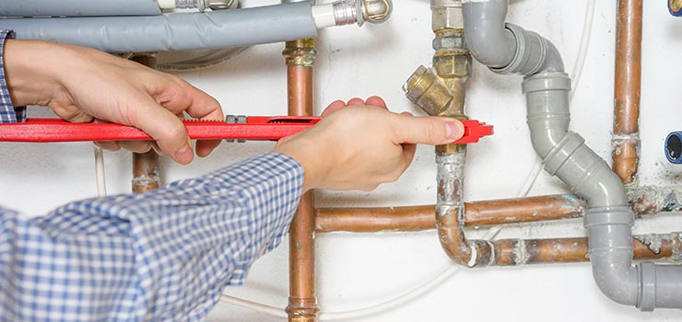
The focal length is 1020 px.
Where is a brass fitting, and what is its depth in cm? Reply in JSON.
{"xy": [442, 77], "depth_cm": 90.7}
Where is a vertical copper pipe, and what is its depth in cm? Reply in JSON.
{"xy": [147, 158], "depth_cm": 94.7}
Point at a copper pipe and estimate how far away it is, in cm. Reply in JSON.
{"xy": [470, 214], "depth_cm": 94.2}
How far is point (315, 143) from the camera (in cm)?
76.1
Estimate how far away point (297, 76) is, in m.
0.93
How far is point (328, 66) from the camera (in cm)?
97.7
